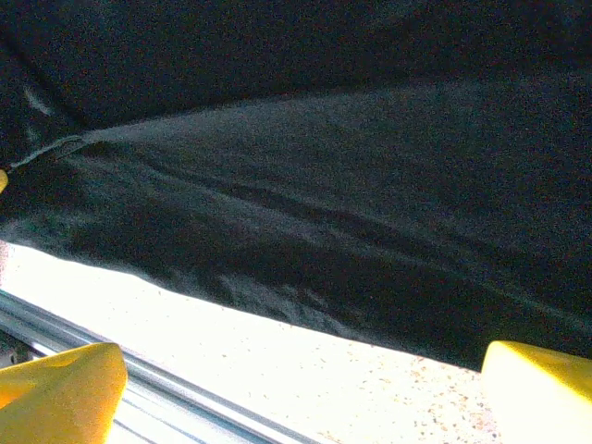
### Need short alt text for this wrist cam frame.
Dark fabric draped over a bright speckled surface, with yellow gripper fingertips at the lower corners.

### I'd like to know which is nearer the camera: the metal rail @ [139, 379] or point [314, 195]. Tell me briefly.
That would be point [314, 195].

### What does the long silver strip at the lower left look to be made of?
It looks like metal, probably aluminium.

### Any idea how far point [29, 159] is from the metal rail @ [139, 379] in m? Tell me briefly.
0.222 meters or so.

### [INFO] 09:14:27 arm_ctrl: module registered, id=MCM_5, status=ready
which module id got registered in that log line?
MCM_5

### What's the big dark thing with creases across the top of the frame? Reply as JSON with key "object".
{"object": "dark fabric"}

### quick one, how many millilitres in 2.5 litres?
2.5 litres is 2500 millilitres.

